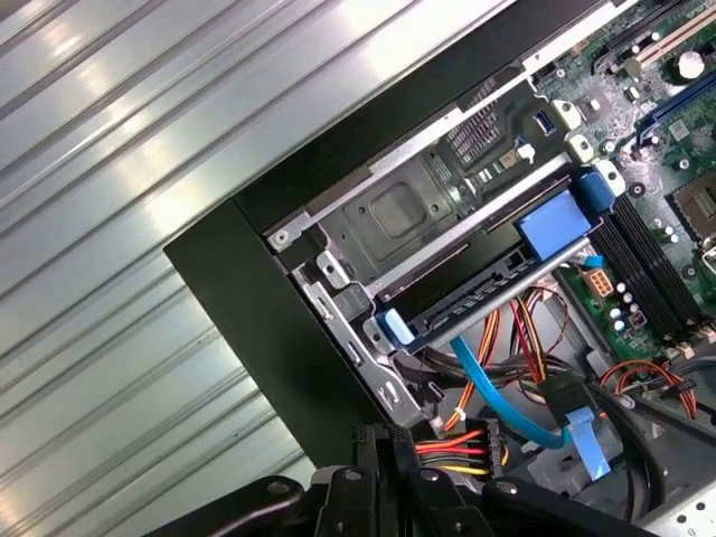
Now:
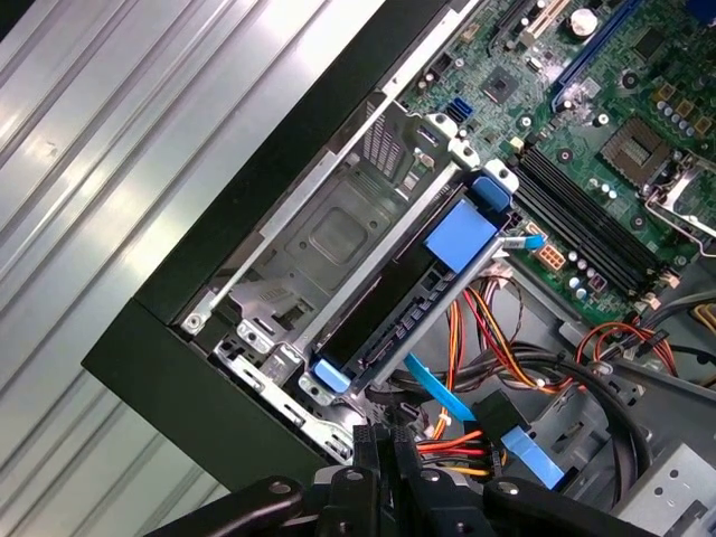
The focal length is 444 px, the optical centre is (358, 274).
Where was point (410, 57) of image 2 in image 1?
[556, 38]
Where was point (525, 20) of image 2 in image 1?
[635, 48]
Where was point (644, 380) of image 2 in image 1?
[664, 422]
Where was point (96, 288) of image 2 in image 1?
[149, 199]
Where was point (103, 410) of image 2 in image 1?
[124, 320]
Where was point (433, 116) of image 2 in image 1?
[560, 103]
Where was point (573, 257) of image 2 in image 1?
[621, 289]
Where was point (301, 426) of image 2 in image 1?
[359, 366]
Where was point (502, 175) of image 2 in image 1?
[610, 177]
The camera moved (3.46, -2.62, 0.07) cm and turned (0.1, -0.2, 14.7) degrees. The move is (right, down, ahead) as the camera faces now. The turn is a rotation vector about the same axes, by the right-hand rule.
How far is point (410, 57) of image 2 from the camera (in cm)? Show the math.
Match in image 1: (556, 38)
Lens distortion: small
Without the rotation = (556, 38) rotated by (-0.1, 0.2, -14.7) degrees = (491, -4)
Shift in x = 491 - 410 = 81 px
Pixels from centre = 491 - 358 = 133 px
Depth = (focal length × move right - pixels from centre × move ahead) / shift = (444 × 3.46 - 133 × 0.07) / 81 = (1536.24 - 9.31) / 81 = 1526.93 / 81 = 18.9 cm
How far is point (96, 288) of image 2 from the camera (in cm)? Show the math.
Match in image 1: (149, 199)
Lens distortion: small
Without the rotation = (149, 199) rotated by (-0.1, 0.2, -14.7) degrees = (139, 255)
Shift in x = 139 - 96 = 43 px
Pixels from centre = 139 - 358 = -219 px
Depth = (focal length × move right - pixels from centre × move ahead) / shift = (444 × 3.46 - (-219) × 0.07) / 43 = (1536.24 - (-15.33)) / 43 = 1551.57 / 43 = 36.1 cm
